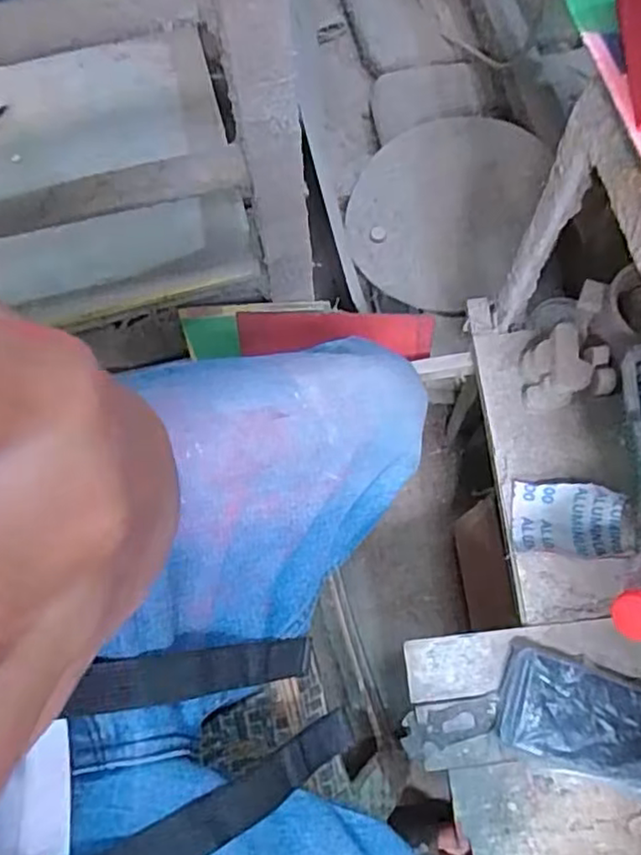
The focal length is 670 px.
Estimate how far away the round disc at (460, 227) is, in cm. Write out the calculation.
Edges: (489, 117), (408, 306)
True size ~ 30.7 cm
Apparent size = sqrt((489 - 408)**2 + (306 - 117)**2) = 206 px
Distance from the camera = focal length * true size / apparent size = 670 * 30.7 / 206 = 99.8 cm
